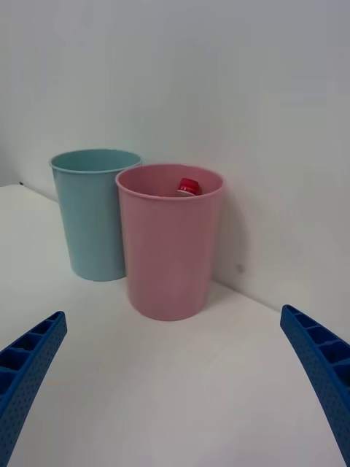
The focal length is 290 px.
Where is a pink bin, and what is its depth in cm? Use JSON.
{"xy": [168, 249], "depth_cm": 40.6}
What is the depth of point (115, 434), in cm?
32.1
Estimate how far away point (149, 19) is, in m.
0.46
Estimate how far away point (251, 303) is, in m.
0.52
